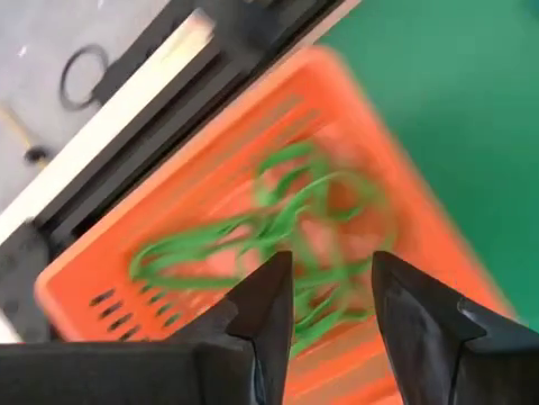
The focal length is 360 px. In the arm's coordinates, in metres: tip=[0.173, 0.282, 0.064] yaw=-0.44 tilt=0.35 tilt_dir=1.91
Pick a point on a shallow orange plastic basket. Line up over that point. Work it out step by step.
Shallow orange plastic basket: pixel (206, 185)
Going straight down, the gripper lands at: (354, 233)
Offset right in the image ≈ -0.061 m
Offset up in the image ≈ 0.023 m
Image right, in the arm's axes = (cos(yaw), sin(yaw)) = (cos(-0.44), sin(-0.44)) = (0.905, -0.426)
Image up, in the arm's axes = (-sin(yaw), cos(yaw)) = (0.426, 0.905)
Move = offset right × image right + offset up × image up = -0.061 × (0.905, -0.426) + 0.023 × (0.426, 0.905) = (-0.045, 0.047) m
Target = tip + move = (0.173, 0.282) + (-0.045, 0.047) = (0.128, 0.329) m
Length of the move = √((-0.045)² + 0.047²) = 0.065 m
Lined up already (within 0.02 m)? 0.065 ≥ 0.02, so no
